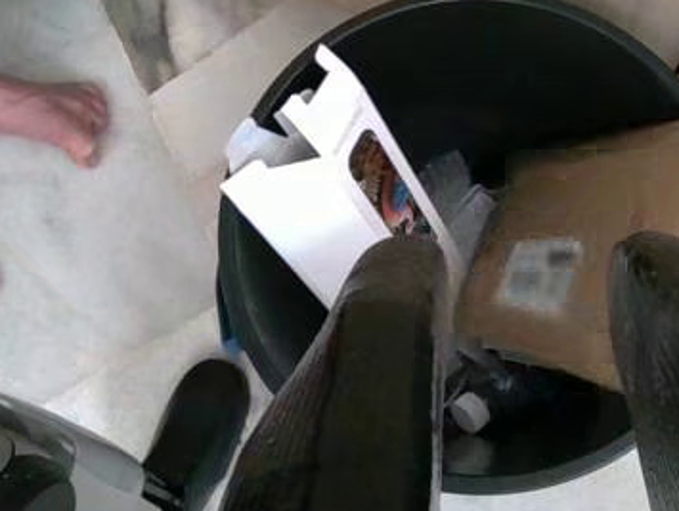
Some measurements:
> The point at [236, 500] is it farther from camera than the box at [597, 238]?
No
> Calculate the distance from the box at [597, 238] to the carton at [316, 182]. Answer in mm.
181 mm
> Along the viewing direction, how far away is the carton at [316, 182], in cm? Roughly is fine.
48 cm
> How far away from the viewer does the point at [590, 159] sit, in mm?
509 mm
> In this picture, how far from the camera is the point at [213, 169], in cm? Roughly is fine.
78 cm
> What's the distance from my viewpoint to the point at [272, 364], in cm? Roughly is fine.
46 cm
